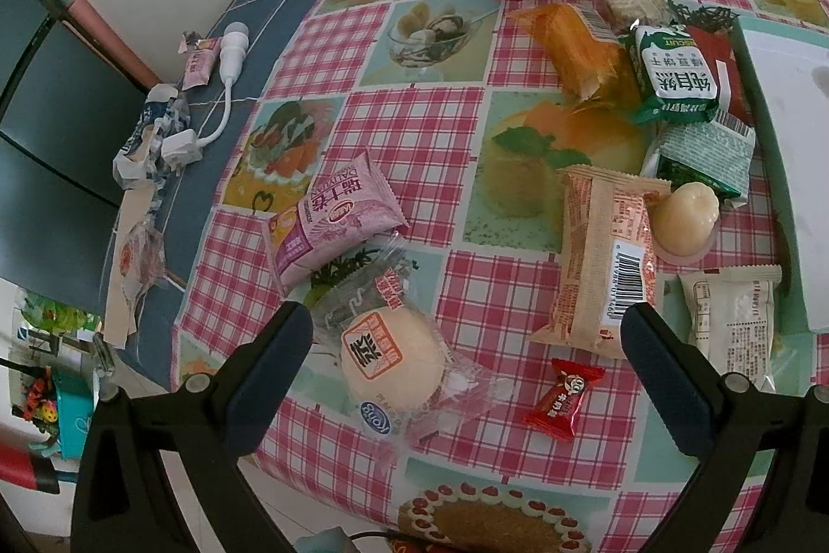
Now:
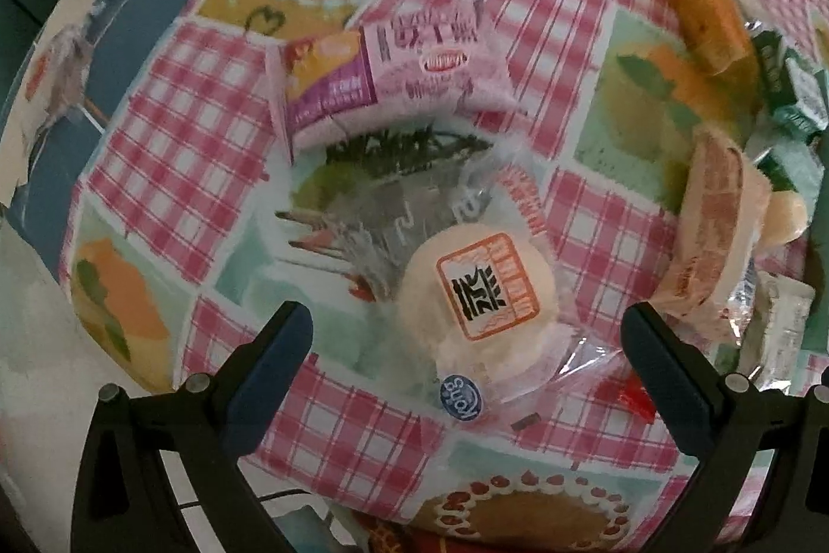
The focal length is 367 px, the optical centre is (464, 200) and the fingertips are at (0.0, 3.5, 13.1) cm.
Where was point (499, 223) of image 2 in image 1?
[376, 306]
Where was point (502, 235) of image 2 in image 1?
[374, 313]
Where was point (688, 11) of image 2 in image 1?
[554, 57]
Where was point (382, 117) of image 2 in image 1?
[321, 256]
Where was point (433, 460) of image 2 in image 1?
[396, 473]
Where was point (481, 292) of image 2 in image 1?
[365, 349]
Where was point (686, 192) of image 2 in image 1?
[563, 234]
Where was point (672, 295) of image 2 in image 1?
[545, 329]
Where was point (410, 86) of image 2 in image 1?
[325, 234]
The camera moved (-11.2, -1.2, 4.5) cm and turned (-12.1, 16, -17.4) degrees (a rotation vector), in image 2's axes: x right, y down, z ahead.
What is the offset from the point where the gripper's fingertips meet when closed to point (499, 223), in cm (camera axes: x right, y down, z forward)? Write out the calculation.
Same point in image 1: (376, 306)
Lens distortion: small
Without the rotation = (376, 306) rotated by (12.1, -16, 17.4) degrees = (243, 184)
Parallax in x = 243 - 499 = -256 px
Pixels from centre = 243 - 464 = -221 px
Depth = (focal length × move right - pixels from centre × move ahead) / parallax = (367 × (-11.2) - (-221) × 4.5) / (-256) = (-4110.4 - (-994.5)) / (-256) = -3115.9 / (-256) = 12.2 cm
Right of the camera = (x - centre x) × depth / focal length = (499 - 464) × 12.2 / 367 = 1.2 cm
Down from the camera = (y - centre y) × depth / focal length = (223 - 200) × 12.2 / 367 = 0.8 cm
From the fingertips = (right, down, depth) - fingertips = (1.2, 0.8, 12.2) - (0.0, 3.5, 13.1) = (1.2, -2.7, -0.9) cm
If I closed now, would that point be between the fingertips? no
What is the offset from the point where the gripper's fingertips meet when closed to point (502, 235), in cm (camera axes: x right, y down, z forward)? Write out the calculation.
Same point in image 1: (374, 313)
Lens distortion: small
Without the rotation = (374, 313) rotated by (12.1, -16, 17.4) degrees = (239, 191)
Parallax in x = 239 - 502 = -263 px
Pixels from centre = 239 - 464 = -225 px
Depth = (focal length × move right - pixels from centre × move ahead) / parallax = (367 × (-11.2) - (-225) × 4.5) / (-263) = (-4110.4 - (-1012.5)) / (-263) = -3097.9 / (-263) = 11.8 cm
Right of the camera = (x - centre x) × depth / focal length = (502 - 464) × 11.8 / 367 = 1.2 cm
Down from the camera = (y - centre y) × depth / focal length = (235 - 200) × 11.8 / 367 = 1.1 cm
From the fingertips = (right, down, depth) - fingertips = (1.2, 1.1, 11.8) - (0.0, 3.5, 13.1) = (1.2, -2.4, -1.3) cm
If I closed now, would that point be between the fingertips? no
